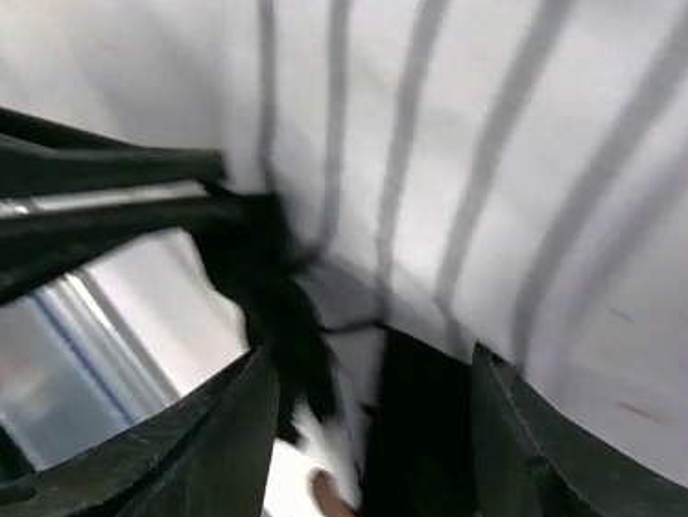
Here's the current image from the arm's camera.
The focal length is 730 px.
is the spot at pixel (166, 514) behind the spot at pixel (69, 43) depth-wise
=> no
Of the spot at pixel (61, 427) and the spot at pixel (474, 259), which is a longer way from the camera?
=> the spot at pixel (61, 427)
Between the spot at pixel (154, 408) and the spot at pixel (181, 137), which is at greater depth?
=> the spot at pixel (154, 408)
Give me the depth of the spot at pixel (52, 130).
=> 175 mm
